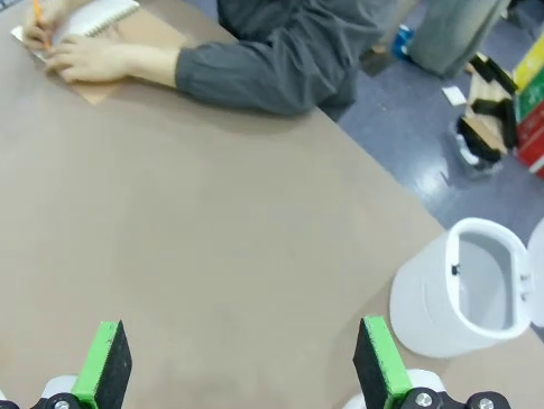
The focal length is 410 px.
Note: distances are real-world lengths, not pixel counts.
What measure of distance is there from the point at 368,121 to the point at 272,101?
140.0 centimetres

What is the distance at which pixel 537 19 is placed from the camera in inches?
117.74

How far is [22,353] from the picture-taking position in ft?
1.273

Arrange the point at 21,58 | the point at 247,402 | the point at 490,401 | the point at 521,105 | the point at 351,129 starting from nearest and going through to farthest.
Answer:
the point at 490,401, the point at 247,402, the point at 21,58, the point at 351,129, the point at 521,105

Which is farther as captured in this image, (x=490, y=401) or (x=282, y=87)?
(x=282, y=87)

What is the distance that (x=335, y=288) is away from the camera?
498mm

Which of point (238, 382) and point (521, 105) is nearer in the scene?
point (238, 382)

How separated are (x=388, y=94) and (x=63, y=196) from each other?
5.979 ft

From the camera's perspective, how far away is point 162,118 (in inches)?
22.34

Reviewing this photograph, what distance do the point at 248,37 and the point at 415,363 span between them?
2.061ft

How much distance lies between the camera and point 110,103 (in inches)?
22.21

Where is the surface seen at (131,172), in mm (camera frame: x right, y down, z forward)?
(-186, -43, 520)

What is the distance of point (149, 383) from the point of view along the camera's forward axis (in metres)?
0.406

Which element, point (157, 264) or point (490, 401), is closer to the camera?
point (490, 401)

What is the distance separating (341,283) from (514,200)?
1782 mm

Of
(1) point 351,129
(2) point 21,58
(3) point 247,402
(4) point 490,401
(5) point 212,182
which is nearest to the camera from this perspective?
(4) point 490,401

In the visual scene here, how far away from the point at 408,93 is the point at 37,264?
6.521 ft

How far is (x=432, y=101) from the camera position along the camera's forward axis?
2032mm

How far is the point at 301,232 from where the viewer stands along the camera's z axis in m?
0.526

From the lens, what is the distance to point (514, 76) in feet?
7.608

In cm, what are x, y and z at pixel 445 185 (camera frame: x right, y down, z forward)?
(81.3, -8.9, 178.6)

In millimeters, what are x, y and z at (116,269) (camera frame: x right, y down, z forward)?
(-186, 77, 458)

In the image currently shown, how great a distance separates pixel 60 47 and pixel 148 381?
50.0cm
